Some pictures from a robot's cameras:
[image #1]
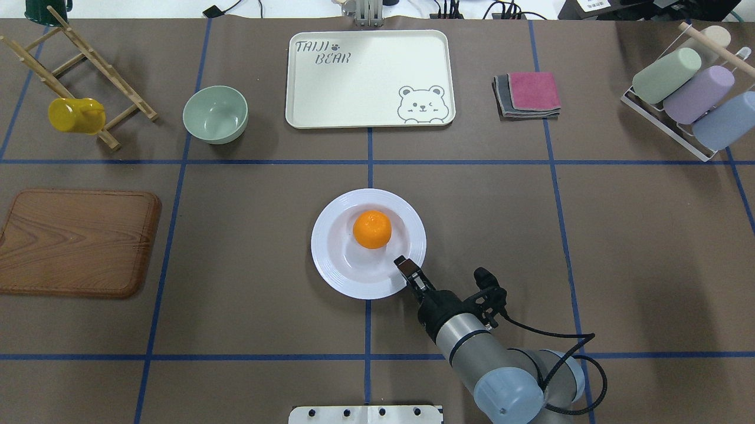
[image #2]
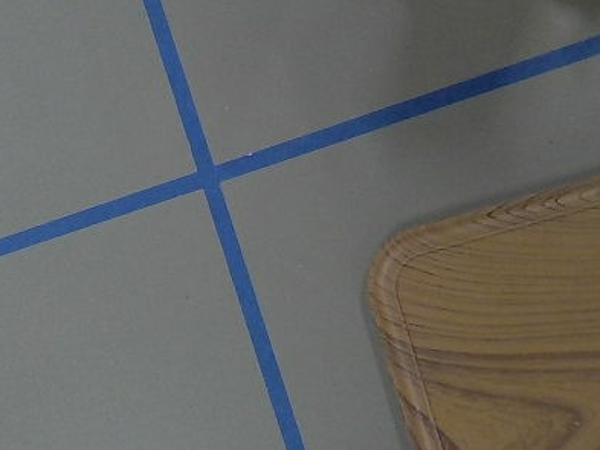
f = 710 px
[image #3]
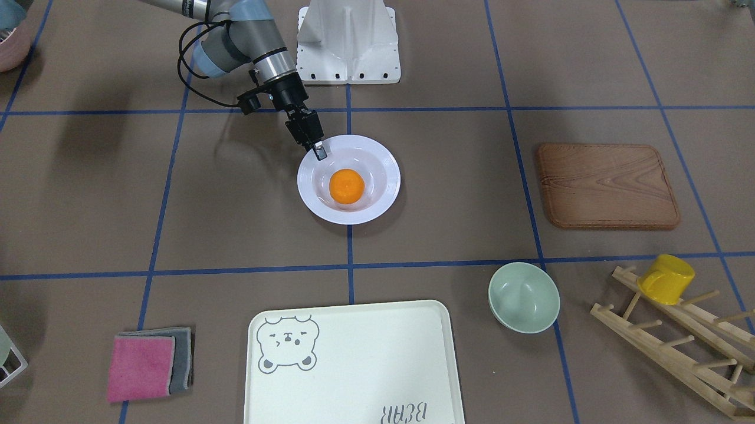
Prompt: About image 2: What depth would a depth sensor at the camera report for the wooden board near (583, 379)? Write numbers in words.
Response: Three hundred seventy-eight millimetres.

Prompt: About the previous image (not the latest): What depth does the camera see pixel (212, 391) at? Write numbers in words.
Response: Four hundred three millimetres.

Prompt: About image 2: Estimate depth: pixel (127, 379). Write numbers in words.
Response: Four hundred six millimetres.

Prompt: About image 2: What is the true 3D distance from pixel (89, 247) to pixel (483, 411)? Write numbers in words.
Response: Two hundred thirty-six millimetres.

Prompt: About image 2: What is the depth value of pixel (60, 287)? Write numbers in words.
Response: Four hundred eight millimetres.

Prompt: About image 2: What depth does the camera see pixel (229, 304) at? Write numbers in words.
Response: Four hundred three millimetres.

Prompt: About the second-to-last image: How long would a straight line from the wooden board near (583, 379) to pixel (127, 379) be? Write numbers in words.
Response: Two hundred forty-seven millimetres.

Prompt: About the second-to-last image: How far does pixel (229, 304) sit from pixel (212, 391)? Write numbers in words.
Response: Fifty-one millimetres.

